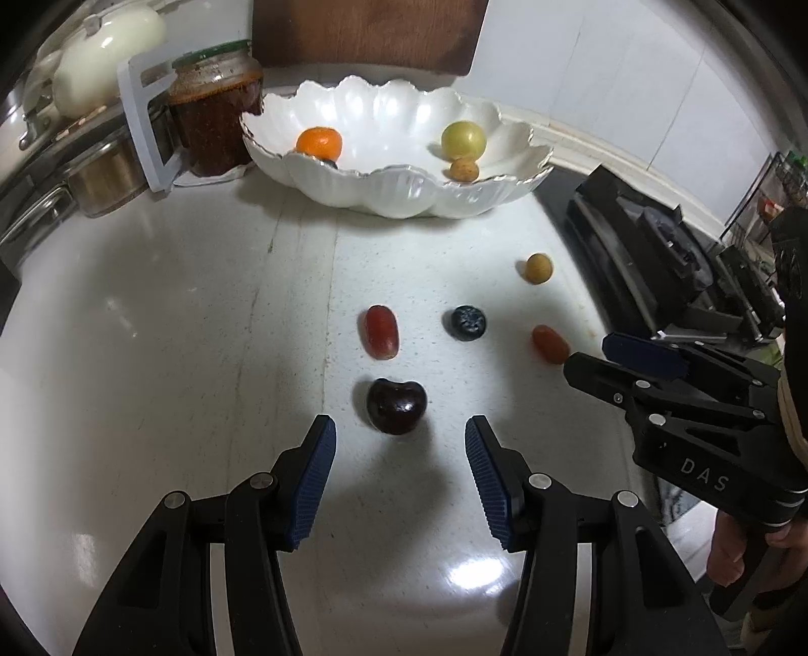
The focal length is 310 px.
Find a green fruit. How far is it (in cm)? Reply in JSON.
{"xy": [464, 138], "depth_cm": 25.6}
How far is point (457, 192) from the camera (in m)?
0.17
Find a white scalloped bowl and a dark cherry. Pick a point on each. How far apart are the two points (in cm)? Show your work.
White scalloped bowl: at (391, 171), depth ≈ 15.0 cm
Dark cherry: at (397, 406), depth ≈ 13.8 cm
Offset across the image ≈ 12.1 cm
Depth offset = 15.0 − 13.8 = 1.2 cm
Distance = √(offset across the image² + depth offset²) = √(12.1² + 1.2²) = 12.2 cm
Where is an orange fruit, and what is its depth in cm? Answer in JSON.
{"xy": [318, 142], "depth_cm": 23.0}
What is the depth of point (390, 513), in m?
0.13
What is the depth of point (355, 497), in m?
0.13
